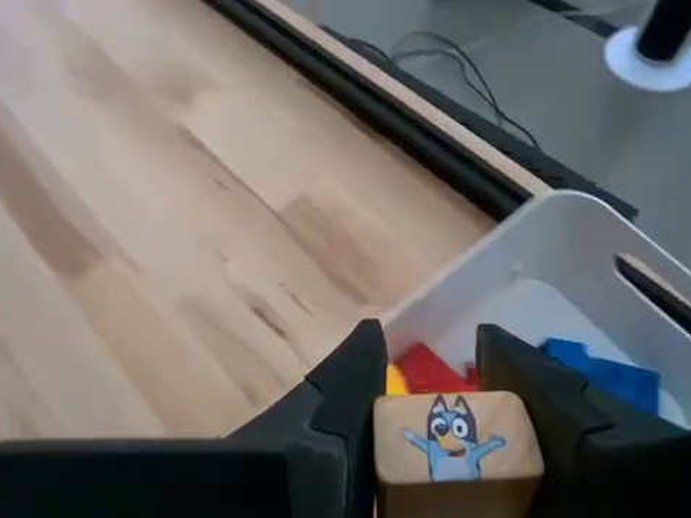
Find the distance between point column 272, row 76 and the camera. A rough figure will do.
38 cm.

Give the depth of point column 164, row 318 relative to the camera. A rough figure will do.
29 cm.

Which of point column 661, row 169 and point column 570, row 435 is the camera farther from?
Point column 661, row 169.

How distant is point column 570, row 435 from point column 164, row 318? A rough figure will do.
27 cm.

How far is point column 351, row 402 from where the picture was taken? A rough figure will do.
7 cm.

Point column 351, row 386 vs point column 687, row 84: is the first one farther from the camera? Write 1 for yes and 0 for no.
0

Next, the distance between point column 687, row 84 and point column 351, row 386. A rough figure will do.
177 cm.

